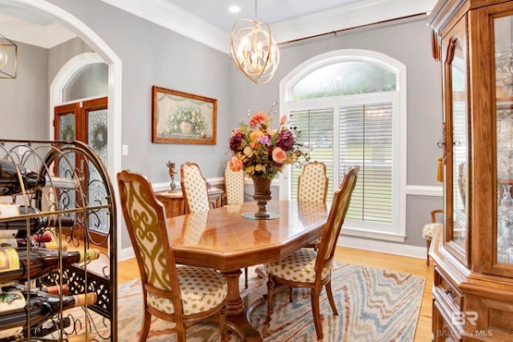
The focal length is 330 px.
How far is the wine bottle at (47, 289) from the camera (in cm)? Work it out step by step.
Endpoints: (14, 287), (69, 288)
Actual span ≈ 18.6 cm
Apparent span = √((69 − 14)² + (288 − 287)²) = 55 px
Depth = focal length × actual span / apparent span = 330 × 18.6 / 55 = 111.6 cm
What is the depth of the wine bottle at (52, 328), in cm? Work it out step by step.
Endpoints: (30, 335), (69, 319)
Actual span ≈ 12.8 cm
Apparent span = √((69 − 30)² + (335 − 319)²) = 42 px
Depth = focal length × actual span / apparent span = 330 × 12.8 / 42 = 100.6 cm
